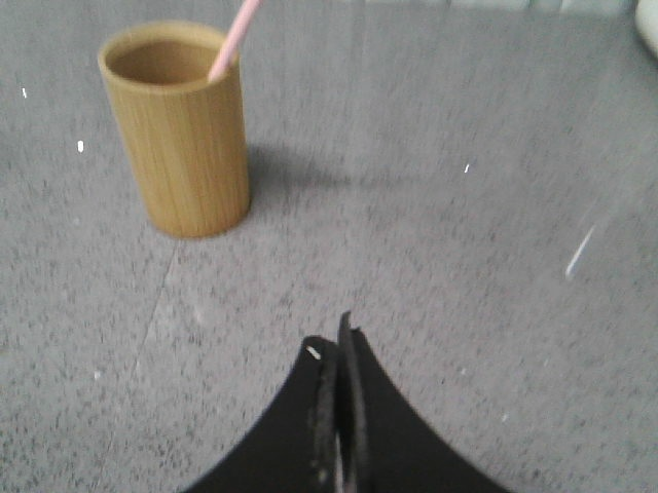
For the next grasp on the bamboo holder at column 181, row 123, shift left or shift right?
left
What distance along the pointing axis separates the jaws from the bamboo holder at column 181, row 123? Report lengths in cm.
approx. 20.2 cm
